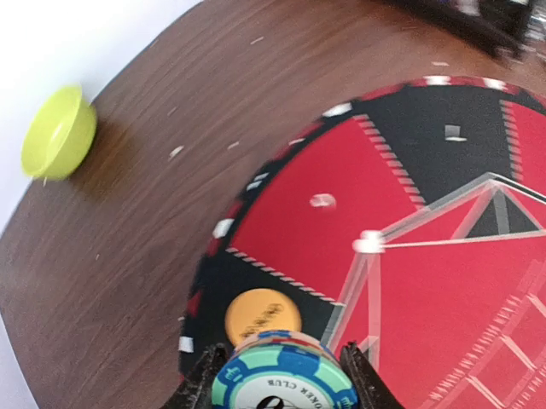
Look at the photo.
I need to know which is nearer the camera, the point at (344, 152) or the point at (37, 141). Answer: The point at (344, 152)
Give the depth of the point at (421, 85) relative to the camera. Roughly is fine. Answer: Roughly 21 cm
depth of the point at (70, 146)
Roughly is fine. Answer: Roughly 22 cm
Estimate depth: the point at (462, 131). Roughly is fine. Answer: Roughly 19 cm
